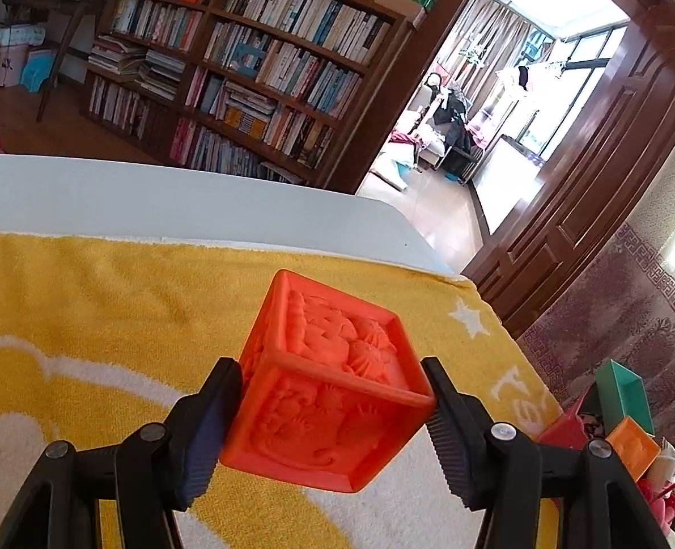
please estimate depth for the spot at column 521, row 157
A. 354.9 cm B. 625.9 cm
A
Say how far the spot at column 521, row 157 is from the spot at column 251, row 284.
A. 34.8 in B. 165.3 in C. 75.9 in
B
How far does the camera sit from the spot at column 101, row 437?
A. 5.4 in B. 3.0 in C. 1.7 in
A
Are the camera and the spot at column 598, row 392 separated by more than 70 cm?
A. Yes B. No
B
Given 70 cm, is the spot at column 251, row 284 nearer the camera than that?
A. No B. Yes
B
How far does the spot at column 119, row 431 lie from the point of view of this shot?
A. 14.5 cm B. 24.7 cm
A
